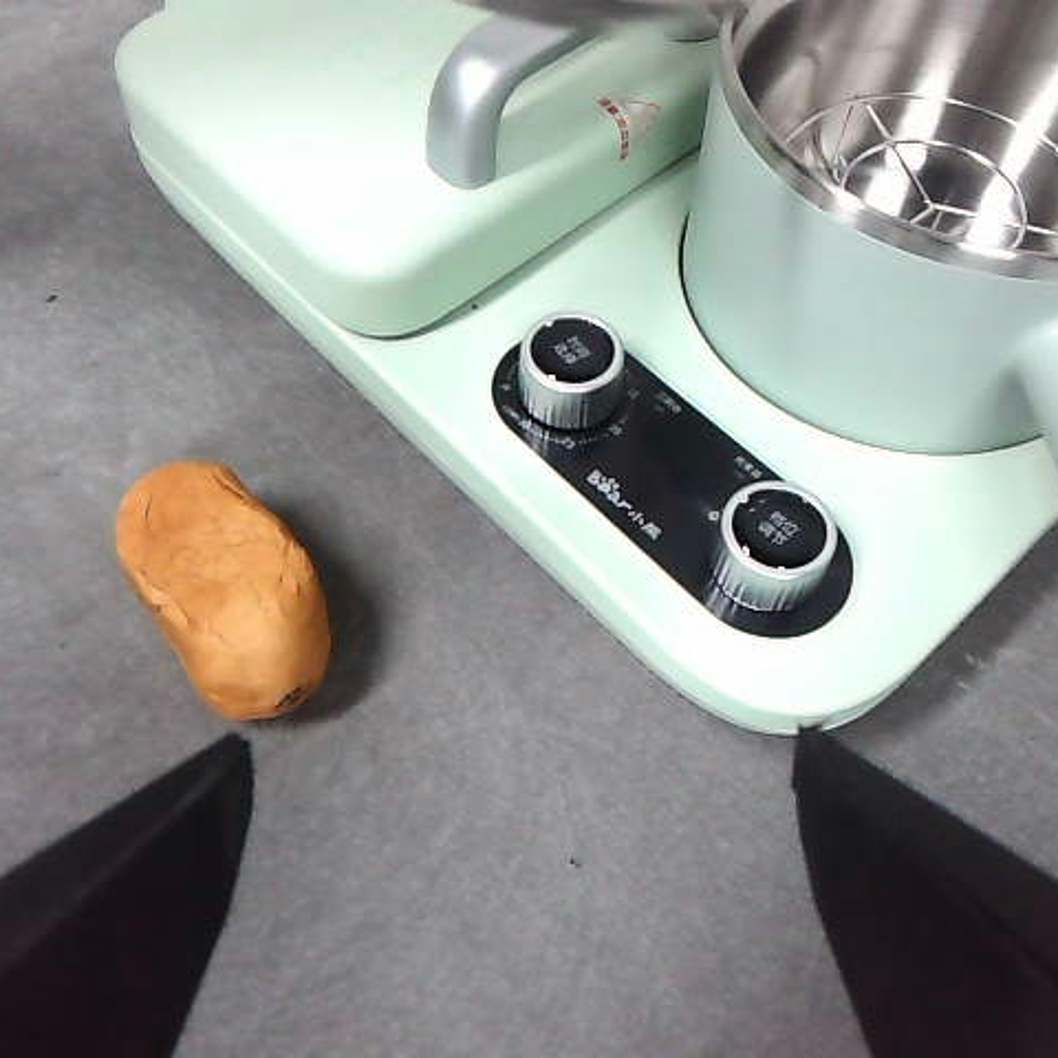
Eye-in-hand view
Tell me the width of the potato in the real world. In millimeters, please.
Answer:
approximately 47 mm
